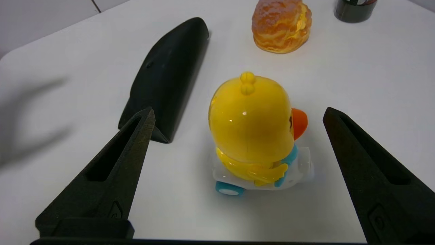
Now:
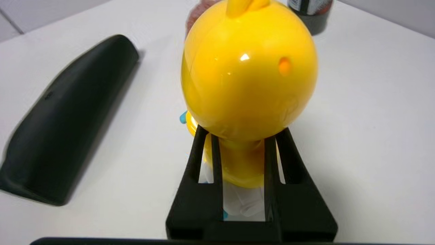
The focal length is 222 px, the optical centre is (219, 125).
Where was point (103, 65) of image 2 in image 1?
[189, 42]
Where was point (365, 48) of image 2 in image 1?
[404, 35]
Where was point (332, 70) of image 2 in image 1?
[372, 54]
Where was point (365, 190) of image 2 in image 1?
[392, 146]
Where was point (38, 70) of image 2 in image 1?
[123, 44]
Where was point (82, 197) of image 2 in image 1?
[181, 139]
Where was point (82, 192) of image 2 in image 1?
[180, 135]
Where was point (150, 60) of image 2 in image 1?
[214, 39]
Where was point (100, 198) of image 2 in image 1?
[193, 140]
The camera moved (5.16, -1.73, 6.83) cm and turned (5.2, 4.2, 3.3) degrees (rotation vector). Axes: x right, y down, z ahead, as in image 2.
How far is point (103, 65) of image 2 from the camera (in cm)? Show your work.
In image 1: (189, 42)
Lens distortion: small
With the camera's turn undone = (189, 42) rotated by (-5.2, -4.2, -3.3) degrees = (169, 66)
Parallax in x = 169 - 103 = 66 px
Pixels from centre = 169 - 219 = -50 px
Depth = (focal length * move right - pixels from centre * move ahead) / parallax = (222 * 5.16 - (-50) * 6.83) / 66 = (1145.52 - (-341.5)) / 66 = 1487.02 / 66 = 22.5 cm
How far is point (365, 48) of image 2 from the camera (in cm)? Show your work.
In image 1: (404, 35)
Lens distortion: small
With the camera's turn undone = (404, 35) rotated by (-5.2, -4.2, -3.3) degrees = (368, 53)
Parallax in y = 53 - 48 = 5 px, too small to triangulate
Estimated depth ~ 26.1 cm
